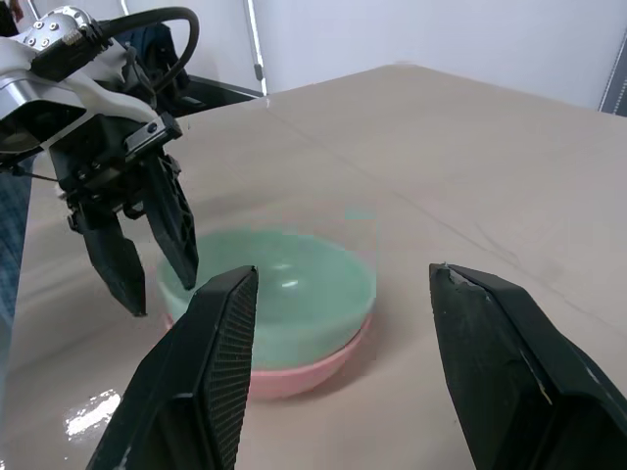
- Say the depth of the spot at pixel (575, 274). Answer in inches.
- 12.2 inches.
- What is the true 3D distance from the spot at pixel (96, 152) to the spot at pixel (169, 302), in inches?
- 3.6 inches.
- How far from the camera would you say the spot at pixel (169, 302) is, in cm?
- 22.3 centimetres.
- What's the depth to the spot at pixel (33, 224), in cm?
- 45.0 centimetres.
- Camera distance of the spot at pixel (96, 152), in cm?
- 20.1 centimetres.
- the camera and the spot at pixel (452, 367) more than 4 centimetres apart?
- Yes.
